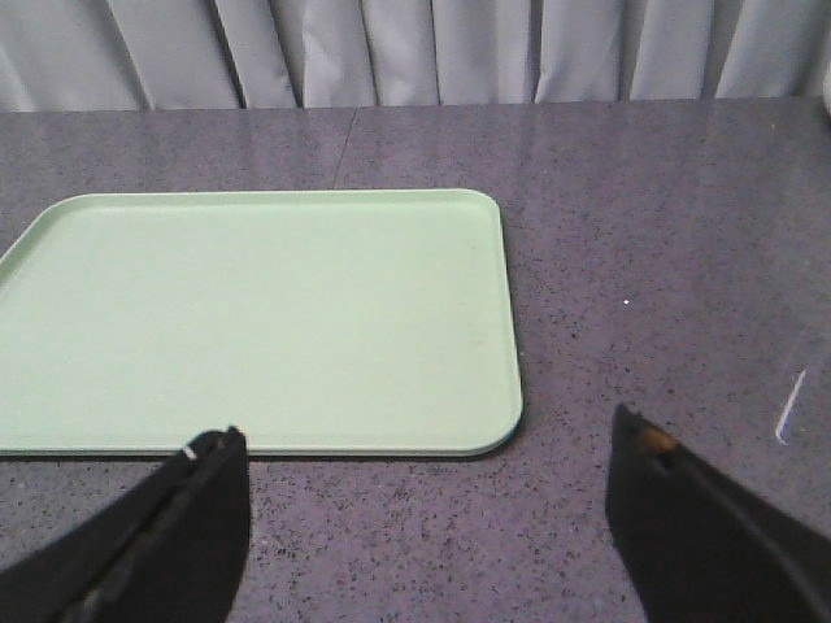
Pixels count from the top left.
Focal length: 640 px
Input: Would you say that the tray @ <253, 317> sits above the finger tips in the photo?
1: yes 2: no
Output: 1
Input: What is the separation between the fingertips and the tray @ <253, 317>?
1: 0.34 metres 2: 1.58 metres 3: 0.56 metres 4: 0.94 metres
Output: 1
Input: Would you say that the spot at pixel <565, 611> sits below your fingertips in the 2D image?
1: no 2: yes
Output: 2
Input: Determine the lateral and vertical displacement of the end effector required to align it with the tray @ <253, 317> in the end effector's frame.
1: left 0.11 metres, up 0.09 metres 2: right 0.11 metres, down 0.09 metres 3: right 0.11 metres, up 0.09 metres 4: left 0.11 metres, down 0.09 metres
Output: 4
